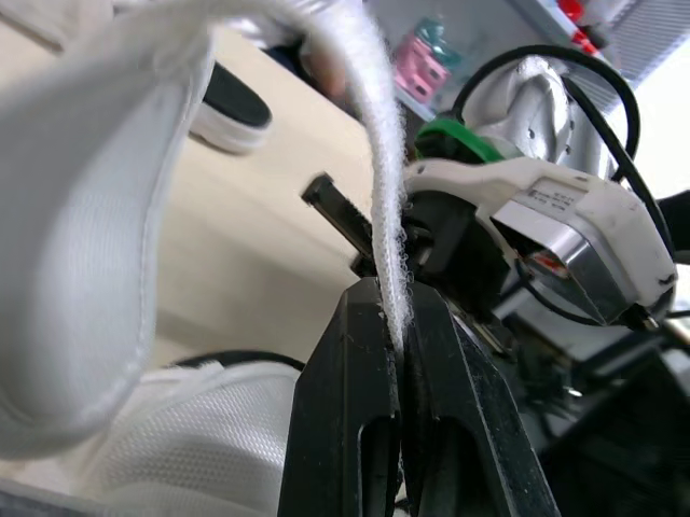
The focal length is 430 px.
> Distance from camera to the spot at (451, 194): does it exceed 3 inches?
Options: Yes | No
Yes
> Could you work out the distance between the spot at (482, 214) and the spot at (512, 101)?
Options: 2.7 inches | 1.3 inches
2.7 inches
> How far is the spot at (451, 194) away from the spot at (137, 474)?
Options: 5.4 inches | 2.9 inches
5.4 inches
